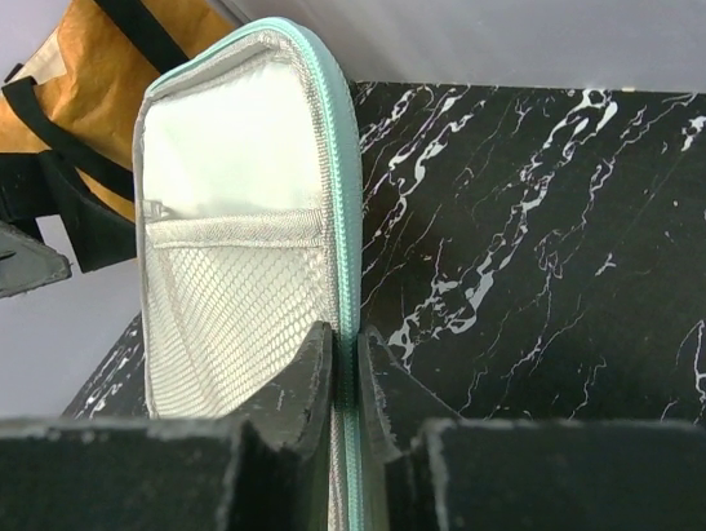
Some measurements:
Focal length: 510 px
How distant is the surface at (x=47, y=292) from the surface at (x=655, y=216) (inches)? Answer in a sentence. A straight line from the surface at (x=655, y=216) to the surface at (x=47, y=292) would be 30.2 inches long.
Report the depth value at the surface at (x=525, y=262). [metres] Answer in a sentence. Along the camera's viewing axis, the surface at (x=525, y=262) is 0.340 metres out.
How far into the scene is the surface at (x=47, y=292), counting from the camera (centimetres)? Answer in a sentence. The surface at (x=47, y=292) appears at a camera distance of 73.4 centimetres.
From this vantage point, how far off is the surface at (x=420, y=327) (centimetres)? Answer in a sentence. In camera coordinates, the surface at (x=420, y=327) has a depth of 37.4 centimetres.
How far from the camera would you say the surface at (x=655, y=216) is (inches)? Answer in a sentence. The range from the camera to the surface at (x=655, y=216) is 11.7 inches.
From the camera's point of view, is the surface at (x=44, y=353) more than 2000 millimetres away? no
